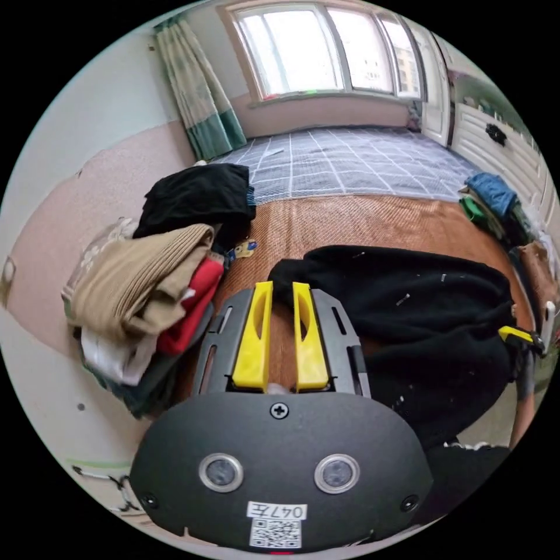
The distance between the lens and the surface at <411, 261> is 34 cm.
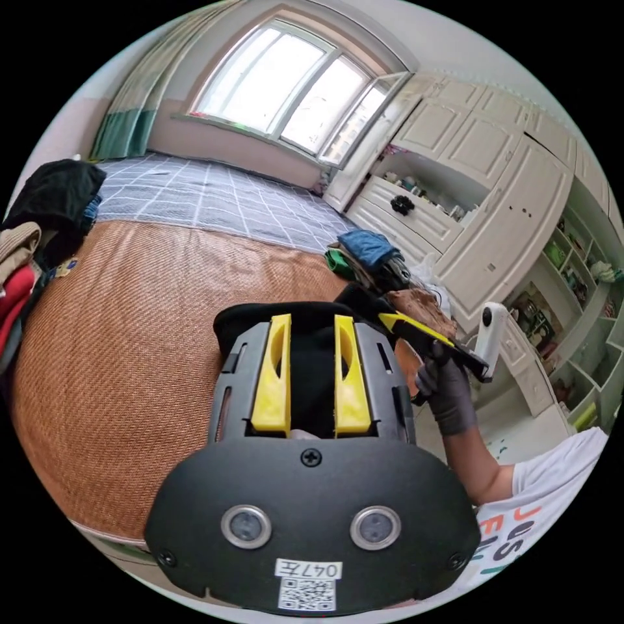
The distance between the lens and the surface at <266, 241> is 75 cm.
